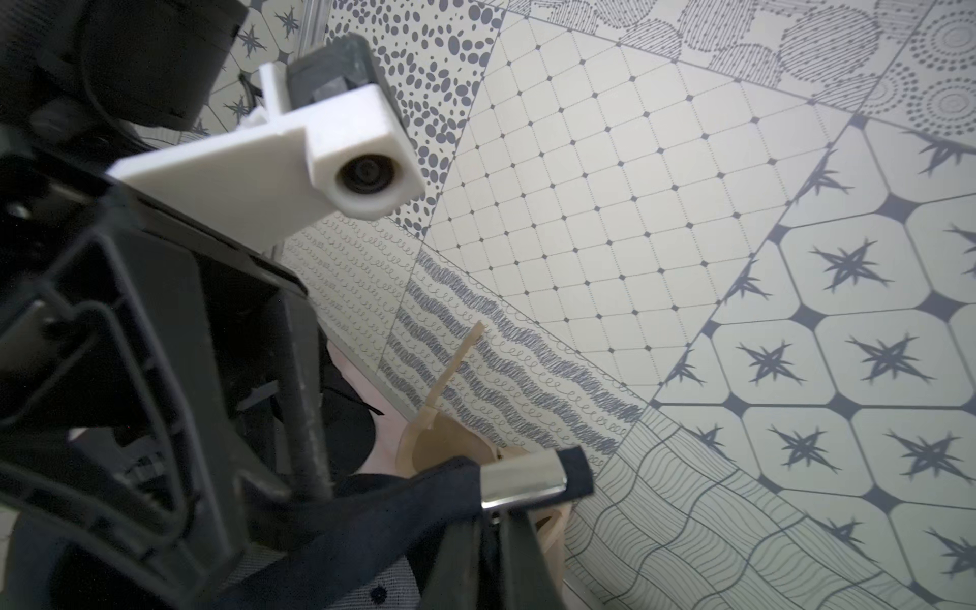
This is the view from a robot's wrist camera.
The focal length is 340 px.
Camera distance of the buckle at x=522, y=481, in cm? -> around 7.5cm
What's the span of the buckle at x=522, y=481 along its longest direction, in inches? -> around 0.7in
